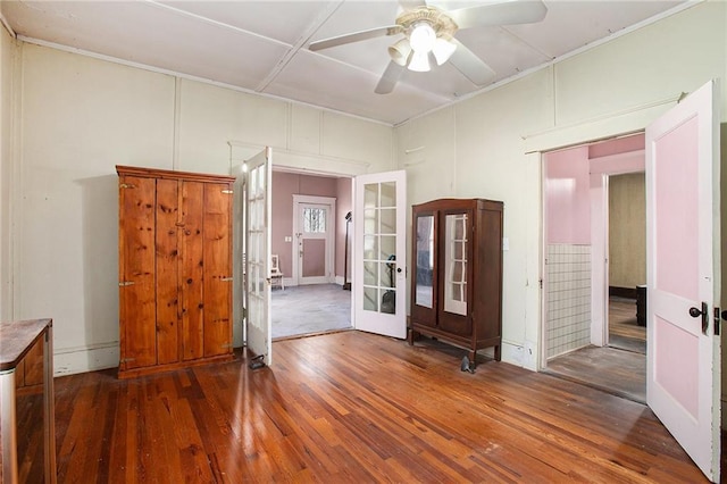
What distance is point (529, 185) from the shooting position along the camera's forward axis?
11.2 feet

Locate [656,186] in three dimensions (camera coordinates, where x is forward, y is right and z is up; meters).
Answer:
(2.46, 2.08, 0.39)

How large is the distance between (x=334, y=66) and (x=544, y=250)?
2.74 meters

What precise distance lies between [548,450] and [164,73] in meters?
4.55

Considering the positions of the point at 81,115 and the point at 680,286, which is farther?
the point at 81,115

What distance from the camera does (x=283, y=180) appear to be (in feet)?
28.6

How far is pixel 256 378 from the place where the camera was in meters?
3.10

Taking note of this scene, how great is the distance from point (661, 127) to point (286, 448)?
3233 mm

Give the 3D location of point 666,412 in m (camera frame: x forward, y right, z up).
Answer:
(2.30, 2.01, -1.13)

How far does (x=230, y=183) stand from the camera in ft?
11.5

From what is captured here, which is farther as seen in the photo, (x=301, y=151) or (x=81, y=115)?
(x=301, y=151)

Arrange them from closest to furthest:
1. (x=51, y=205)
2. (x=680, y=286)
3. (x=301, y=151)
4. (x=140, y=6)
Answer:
1. (x=680, y=286)
2. (x=140, y=6)
3. (x=51, y=205)
4. (x=301, y=151)

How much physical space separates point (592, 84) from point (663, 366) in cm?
227

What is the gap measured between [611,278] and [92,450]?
9.13 metres

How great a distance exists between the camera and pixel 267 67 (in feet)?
11.3

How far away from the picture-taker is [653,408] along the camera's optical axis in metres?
2.49

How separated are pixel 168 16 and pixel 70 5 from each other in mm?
656

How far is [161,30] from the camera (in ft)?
9.29

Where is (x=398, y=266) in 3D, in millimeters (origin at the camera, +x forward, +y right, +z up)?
(4398, 440, -310)

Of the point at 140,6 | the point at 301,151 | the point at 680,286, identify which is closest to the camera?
the point at 680,286

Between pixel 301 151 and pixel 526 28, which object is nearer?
pixel 526 28

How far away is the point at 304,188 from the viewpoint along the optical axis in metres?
9.05

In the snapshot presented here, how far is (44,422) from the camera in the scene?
151 centimetres
